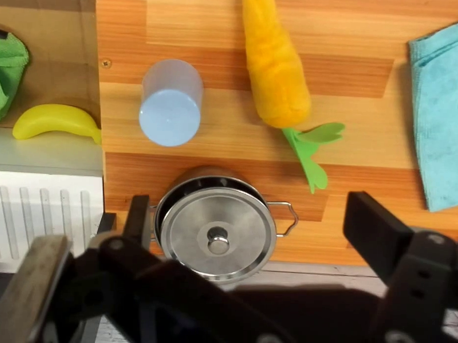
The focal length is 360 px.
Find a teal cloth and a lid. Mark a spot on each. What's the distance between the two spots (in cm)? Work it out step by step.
Teal cloth: at (455, 55), depth ≈ 26.3 cm
Lid: at (217, 235), depth ≈ 30.1 cm
Difference in the image plane ≈ 22.0 cm
Depth difference = 30.1 - 26.3 = 3.8 cm
Straight-line distance = √(difference in the image plane² + depth difference²) = √(22.0² + 3.8²) = 22.3 cm
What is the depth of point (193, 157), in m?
0.312
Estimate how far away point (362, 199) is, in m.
0.142
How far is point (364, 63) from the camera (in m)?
0.273
